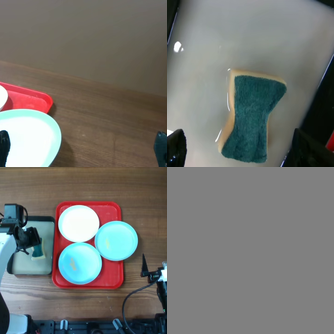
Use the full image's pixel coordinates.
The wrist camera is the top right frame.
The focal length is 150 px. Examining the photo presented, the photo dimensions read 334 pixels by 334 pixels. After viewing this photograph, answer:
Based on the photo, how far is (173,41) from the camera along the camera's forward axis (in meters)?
0.15

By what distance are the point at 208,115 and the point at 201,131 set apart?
0.02 m

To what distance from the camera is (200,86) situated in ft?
0.52

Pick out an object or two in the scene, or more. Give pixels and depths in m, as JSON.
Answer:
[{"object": "green-topped yellow sponge", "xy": [251, 115], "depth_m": 0.143}]

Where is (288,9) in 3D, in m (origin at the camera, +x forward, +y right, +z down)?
(0.158, 0.039, -0.076)

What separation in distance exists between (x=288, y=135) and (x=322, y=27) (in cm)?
12.9

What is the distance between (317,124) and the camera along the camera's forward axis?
16.6cm

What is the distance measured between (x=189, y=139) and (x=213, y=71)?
8.5cm

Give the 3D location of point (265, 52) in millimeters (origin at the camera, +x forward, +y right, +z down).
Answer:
(163, 16, -33)

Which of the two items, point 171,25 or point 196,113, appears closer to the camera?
point 171,25

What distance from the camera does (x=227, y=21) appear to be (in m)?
0.15

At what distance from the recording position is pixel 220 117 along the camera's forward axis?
0.553 ft

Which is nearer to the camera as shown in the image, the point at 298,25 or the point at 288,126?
the point at 298,25

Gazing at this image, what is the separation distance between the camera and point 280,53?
6.52 inches

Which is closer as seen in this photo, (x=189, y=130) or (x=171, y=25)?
(x=171, y=25)

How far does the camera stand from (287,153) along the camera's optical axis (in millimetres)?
190

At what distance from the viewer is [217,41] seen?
0.502 ft

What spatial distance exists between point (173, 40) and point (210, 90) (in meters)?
0.06
